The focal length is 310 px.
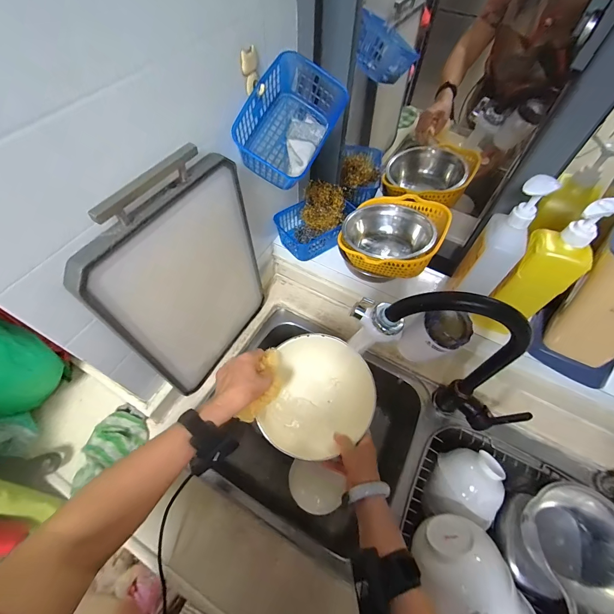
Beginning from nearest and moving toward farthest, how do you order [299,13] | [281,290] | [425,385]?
[299,13], [425,385], [281,290]

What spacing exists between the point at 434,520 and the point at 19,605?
1.704 ft

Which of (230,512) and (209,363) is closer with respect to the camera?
(230,512)

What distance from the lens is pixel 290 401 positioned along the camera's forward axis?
23.02 inches

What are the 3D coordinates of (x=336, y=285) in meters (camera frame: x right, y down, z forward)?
(0.067, -0.050, 0.713)

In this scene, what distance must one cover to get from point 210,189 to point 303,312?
37.3 centimetres

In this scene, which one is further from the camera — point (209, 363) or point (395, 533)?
point (209, 363)

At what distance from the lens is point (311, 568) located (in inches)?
18.43

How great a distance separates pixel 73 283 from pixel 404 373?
0.598 metres

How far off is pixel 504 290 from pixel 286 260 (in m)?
0.453

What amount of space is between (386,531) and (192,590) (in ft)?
1.051

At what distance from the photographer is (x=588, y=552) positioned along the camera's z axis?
50.2 cm

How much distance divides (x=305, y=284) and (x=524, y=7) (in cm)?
103.2

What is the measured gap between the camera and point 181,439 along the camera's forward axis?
0.392 metres

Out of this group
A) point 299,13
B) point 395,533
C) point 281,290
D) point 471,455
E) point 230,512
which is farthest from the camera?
point 281,290

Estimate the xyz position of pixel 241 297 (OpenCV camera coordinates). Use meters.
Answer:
(-0.132, -0.019, 0.623)

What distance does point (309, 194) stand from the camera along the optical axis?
0.684 meters

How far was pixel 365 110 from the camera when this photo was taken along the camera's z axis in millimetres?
834

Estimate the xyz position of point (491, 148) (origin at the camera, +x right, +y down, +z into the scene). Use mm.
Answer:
(542, -466, 905)

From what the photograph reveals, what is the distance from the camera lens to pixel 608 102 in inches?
14.56

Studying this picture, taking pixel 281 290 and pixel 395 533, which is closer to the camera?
pixel 395 533

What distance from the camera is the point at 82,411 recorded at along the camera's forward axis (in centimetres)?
60.2

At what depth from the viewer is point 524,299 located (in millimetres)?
520
